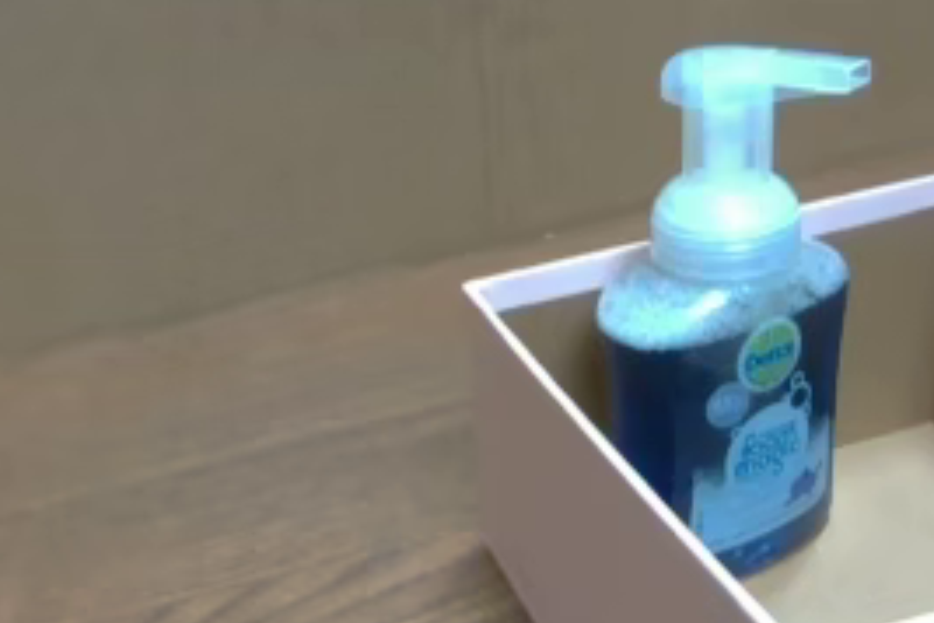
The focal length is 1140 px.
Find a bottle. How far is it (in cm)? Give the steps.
Position in the image: (722, 306)
Edges: (603, 297), (840, 318)
Size in pixels = sqrt((840 - 603)^2 + (318 - 297)^2) = 238 px
Actual size: about 6.7 cm
Depth = focal length * actual size / size in pixels = 1140 * 6.7 / 238 = 32.1 cm
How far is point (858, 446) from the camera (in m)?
0.427
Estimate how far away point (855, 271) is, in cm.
39.3
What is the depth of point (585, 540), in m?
0.294
